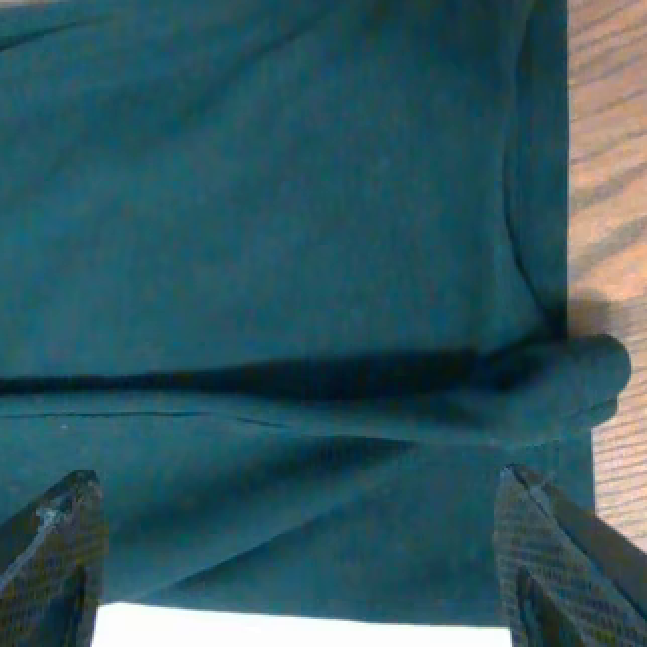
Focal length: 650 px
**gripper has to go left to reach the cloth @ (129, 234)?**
yes

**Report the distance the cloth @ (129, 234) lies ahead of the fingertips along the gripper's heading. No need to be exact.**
20 cm

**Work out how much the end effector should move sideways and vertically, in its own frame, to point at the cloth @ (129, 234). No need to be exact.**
7 cm to the left; 3 cm down

